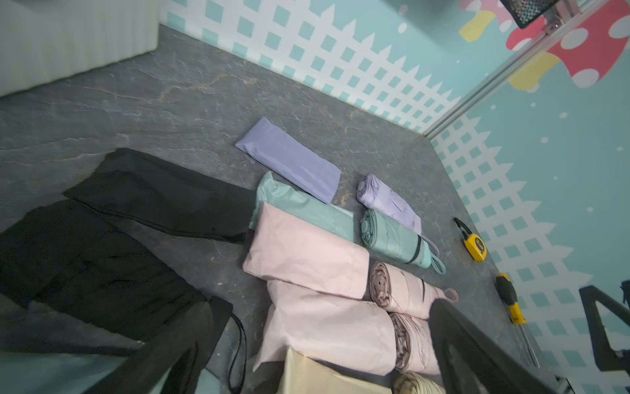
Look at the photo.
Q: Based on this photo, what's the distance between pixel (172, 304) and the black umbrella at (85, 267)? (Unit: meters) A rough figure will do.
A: 0.07
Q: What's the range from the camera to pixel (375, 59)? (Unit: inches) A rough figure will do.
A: 23
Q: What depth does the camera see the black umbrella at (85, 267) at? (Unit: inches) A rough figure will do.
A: 7
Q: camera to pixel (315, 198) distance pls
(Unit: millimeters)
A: 369
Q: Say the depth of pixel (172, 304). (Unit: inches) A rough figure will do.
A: 8
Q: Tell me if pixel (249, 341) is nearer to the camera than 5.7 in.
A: No.
